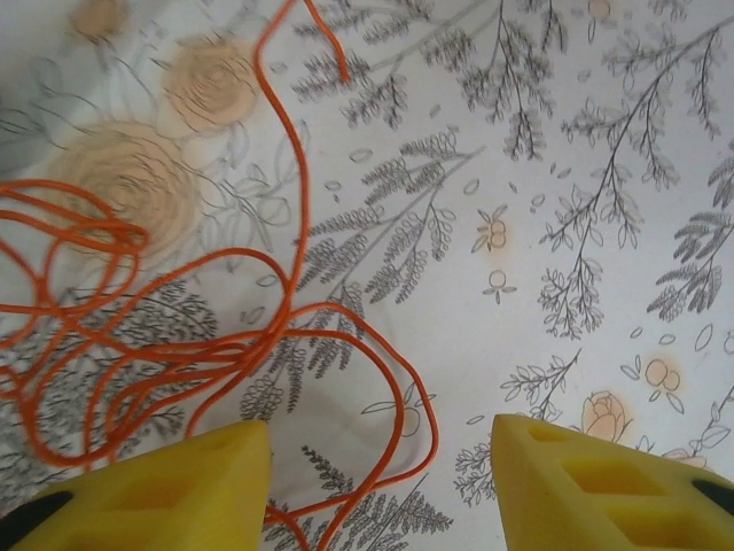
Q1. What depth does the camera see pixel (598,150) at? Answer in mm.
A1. 154 mm or so.

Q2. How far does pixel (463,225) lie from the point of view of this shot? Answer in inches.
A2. The depth is 5.6 in.

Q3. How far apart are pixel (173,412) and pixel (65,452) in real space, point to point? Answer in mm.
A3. Estimated: 28 mm.

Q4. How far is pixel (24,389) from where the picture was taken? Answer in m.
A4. About 0.115 m.

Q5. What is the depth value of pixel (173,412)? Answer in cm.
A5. Looks like 12.1 cm.

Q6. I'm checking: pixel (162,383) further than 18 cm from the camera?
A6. nope

